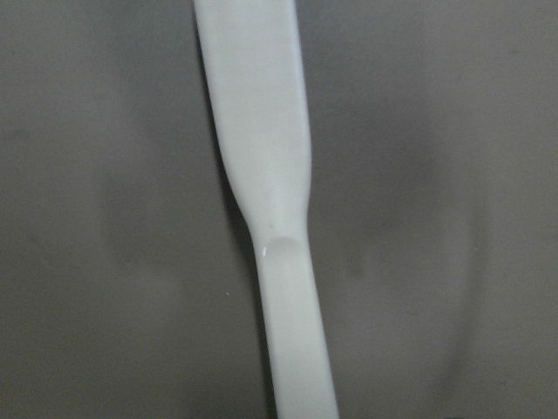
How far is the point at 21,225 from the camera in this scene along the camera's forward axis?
0.735 ft

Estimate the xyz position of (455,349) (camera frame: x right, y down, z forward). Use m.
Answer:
(0.106, 0.085, 0.243)

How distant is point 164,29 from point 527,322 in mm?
269

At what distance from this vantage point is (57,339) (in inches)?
9.16

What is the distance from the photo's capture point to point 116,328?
9.19 inches

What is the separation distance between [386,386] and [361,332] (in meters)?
0.038

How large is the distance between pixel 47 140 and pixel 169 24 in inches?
3.59

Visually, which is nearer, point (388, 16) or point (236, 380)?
point (388, 16)

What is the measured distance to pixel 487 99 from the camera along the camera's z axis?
0.226m

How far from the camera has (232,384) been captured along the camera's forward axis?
0.788 ft

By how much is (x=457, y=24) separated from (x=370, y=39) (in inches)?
1.90

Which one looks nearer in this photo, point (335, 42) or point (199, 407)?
point (335, 42)

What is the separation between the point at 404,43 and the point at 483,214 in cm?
10.7

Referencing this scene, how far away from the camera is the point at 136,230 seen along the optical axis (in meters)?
0.227

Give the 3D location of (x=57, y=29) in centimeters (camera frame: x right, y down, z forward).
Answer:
(-11.7, -9.4, 21.2)

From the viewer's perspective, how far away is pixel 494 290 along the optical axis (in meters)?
0.240

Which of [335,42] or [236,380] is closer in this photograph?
[335,42]

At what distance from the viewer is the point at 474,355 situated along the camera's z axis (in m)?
0.244

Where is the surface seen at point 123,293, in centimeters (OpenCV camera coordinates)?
(-9.0, 4.9, 23.1)

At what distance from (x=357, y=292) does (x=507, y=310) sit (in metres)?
0.092

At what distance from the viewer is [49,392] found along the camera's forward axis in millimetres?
236
